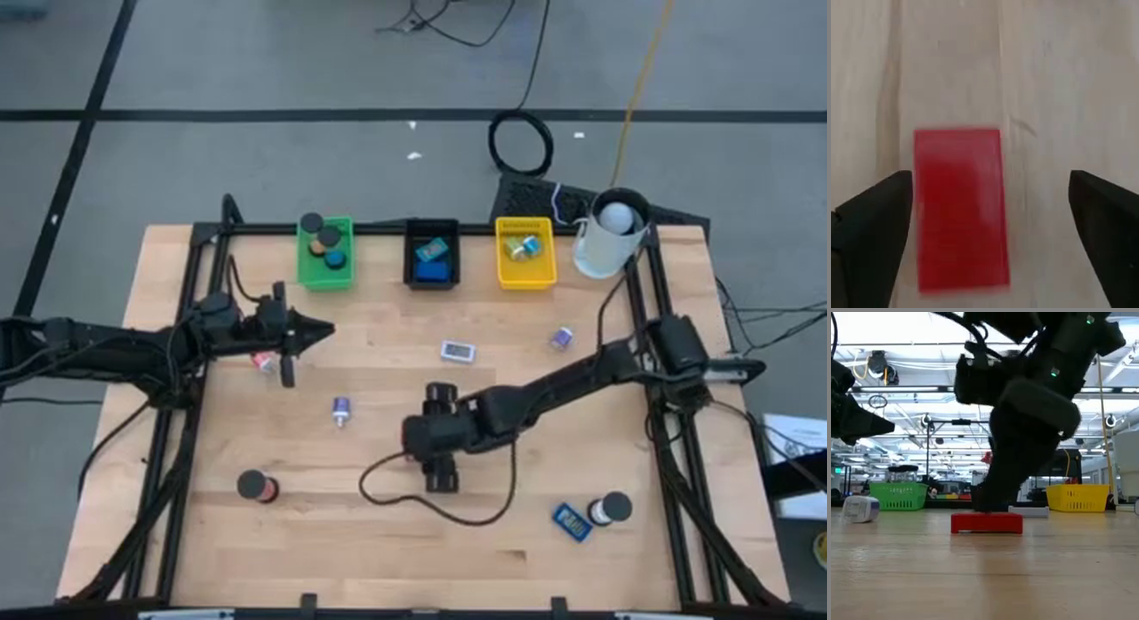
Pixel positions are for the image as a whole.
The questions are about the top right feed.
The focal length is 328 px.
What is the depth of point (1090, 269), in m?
0.135
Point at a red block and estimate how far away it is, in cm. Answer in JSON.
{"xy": [959, 209], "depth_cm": 12.0}
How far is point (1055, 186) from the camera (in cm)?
14.0
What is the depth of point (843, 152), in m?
0.137
